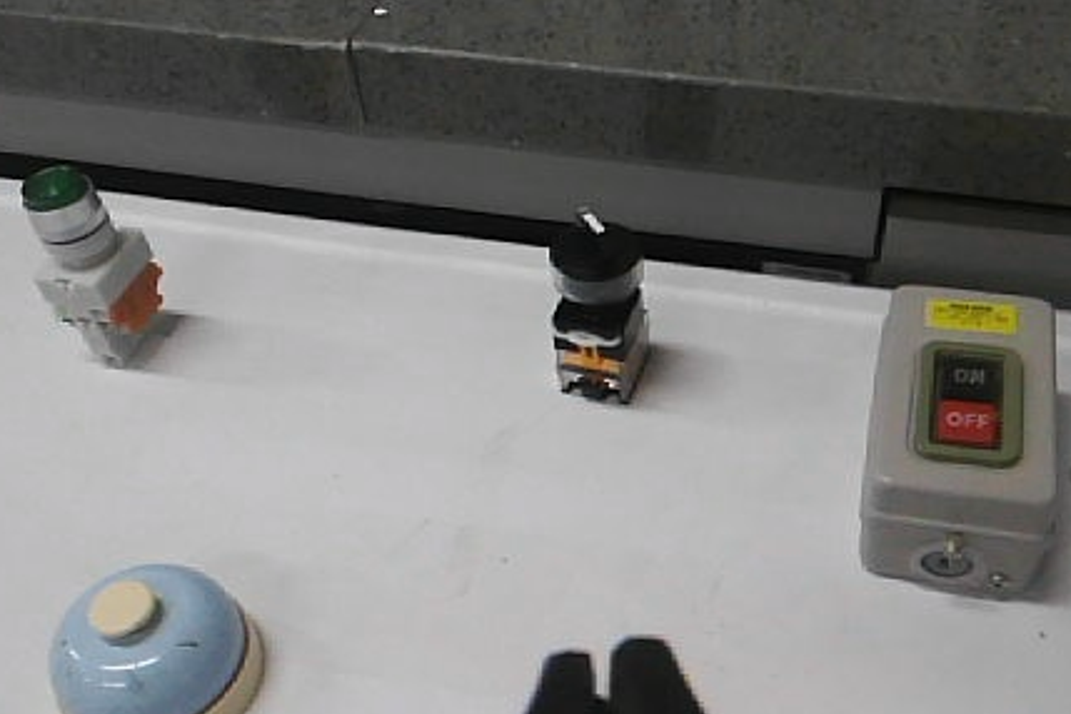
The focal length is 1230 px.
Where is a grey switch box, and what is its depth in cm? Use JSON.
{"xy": [962, 458], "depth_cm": 38.8}
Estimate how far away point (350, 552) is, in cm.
44.0
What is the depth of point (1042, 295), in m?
0.52
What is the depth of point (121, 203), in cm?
58.9
